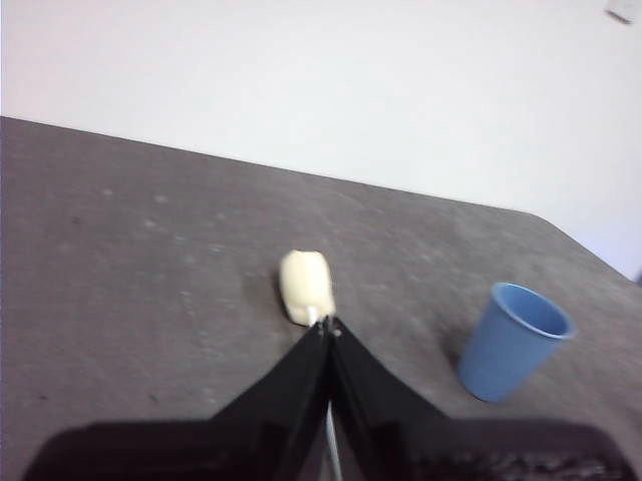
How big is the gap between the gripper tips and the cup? 343 mm
